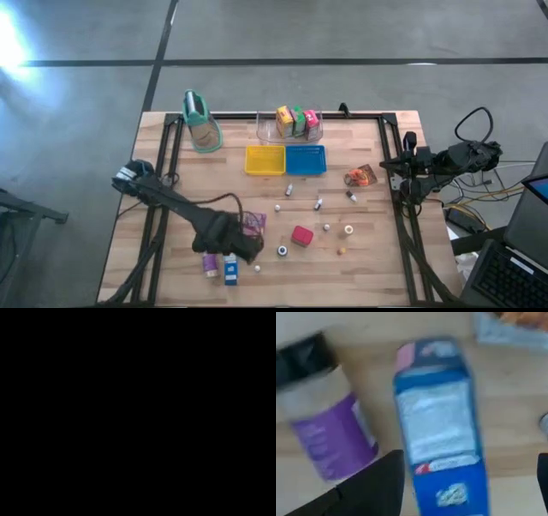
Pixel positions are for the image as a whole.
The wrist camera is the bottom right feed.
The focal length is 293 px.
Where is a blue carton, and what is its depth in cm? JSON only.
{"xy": [438, 455], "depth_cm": 15.8}
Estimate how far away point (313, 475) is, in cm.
25.8
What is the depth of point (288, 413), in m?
0.180
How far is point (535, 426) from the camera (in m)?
0.239
